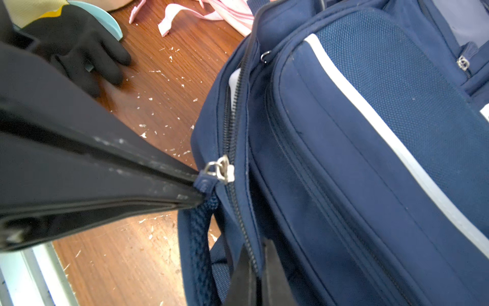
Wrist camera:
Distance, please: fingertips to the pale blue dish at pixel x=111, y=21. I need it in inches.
14.5
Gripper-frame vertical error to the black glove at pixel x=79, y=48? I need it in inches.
up by 4.0
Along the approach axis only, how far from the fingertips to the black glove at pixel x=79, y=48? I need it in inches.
8.1
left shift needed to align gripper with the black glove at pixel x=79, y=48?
Yes.
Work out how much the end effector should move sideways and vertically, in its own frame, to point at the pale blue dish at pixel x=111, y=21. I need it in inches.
left by 8.4, up by 5.4
